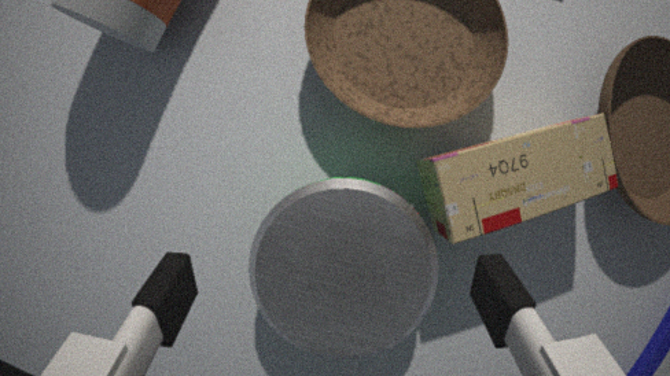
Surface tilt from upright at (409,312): 89°
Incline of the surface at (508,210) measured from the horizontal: 0°
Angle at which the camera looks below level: 86°
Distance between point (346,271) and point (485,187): 7 centimeters
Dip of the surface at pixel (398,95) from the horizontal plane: 0°
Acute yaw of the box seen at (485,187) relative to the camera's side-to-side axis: 15°
